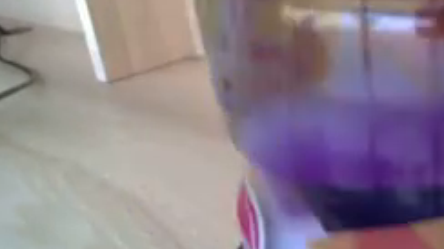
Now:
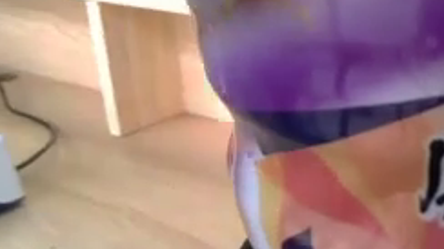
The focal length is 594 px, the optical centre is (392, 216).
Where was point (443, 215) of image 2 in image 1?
moved
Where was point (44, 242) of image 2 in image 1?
out of view
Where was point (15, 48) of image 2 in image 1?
out of view
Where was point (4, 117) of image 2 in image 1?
out of view
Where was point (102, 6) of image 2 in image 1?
out of view
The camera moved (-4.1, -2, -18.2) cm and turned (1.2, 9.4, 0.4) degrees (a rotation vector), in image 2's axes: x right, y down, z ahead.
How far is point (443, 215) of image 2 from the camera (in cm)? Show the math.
Same point in image 1: it moved, so can't triangulate
Estimated depth ≈ 6.4 cm
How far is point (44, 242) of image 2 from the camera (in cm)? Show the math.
Same point in image 1: out of view, so can't triangulate
Estimated depth ≈ 49.3 cm
